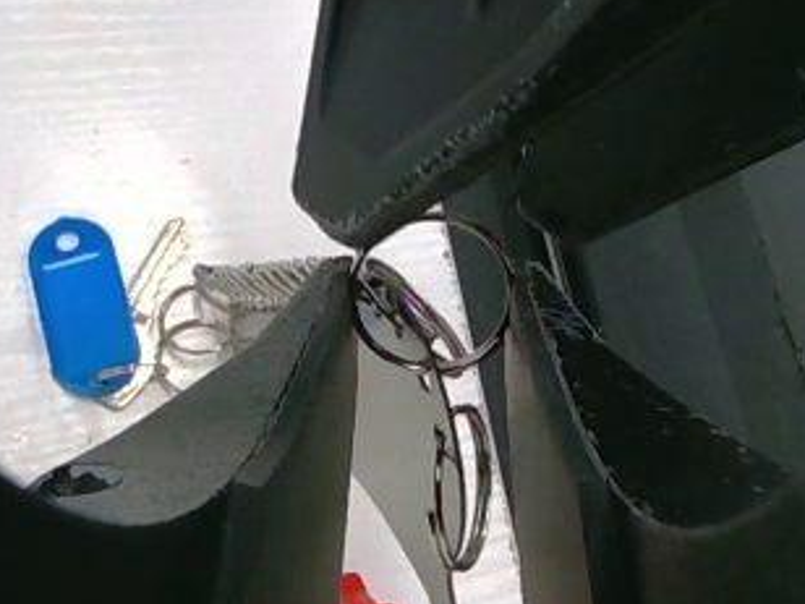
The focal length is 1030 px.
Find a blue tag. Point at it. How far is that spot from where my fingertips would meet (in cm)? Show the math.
Where the fingertips would meet: pixel (430, 286), depth ≈ 14.9 cm
Blue tag: pixel (74, 270), depth ≈ 26.5 cm
Forward = object depth - fingertip depth = 26.5 - 14.9 = 11.6 cm
Right of the fingertips ≈ -9.3 cm
Down from the fingertips ≈ 0.9 cm
Straight-line distance = √(forward² + right² + down²) = √(11.6² + (-9.3)² + 0.9²) = 14.9 cm
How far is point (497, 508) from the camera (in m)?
0.276
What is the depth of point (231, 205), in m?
0.288
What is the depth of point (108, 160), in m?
0.284
